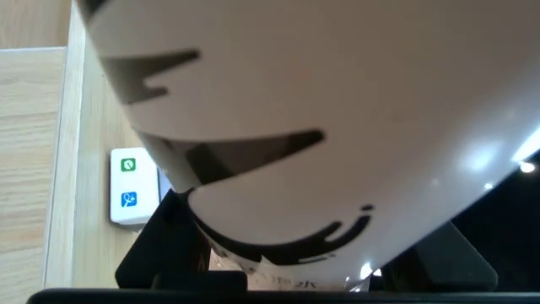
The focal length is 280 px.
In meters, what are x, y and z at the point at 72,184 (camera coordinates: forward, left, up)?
(0.262, 0.185, -0.034)

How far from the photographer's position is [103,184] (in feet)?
1.067

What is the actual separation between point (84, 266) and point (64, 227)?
0.044 metres

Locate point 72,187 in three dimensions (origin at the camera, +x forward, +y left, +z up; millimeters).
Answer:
(261, 185, -36)

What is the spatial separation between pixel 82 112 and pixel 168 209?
292 mm

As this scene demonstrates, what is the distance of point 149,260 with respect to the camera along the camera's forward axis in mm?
70

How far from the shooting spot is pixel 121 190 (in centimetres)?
33.0

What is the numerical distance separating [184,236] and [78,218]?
0.795ft

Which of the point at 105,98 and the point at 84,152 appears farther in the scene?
the point at 105,98

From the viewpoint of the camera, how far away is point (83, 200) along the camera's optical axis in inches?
10.79

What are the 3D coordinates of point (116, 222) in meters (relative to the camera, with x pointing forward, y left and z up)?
(0.342, 0.188, -0.091)

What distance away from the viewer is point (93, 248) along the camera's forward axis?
0.278m

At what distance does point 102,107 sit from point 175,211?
1.149ft

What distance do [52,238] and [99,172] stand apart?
0.106 metres

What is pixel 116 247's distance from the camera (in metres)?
0.335

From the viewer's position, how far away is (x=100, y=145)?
34.0cm

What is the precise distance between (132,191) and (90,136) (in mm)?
78

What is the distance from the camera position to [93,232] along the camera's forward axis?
28.4 cm

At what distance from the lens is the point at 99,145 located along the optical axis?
0.337m
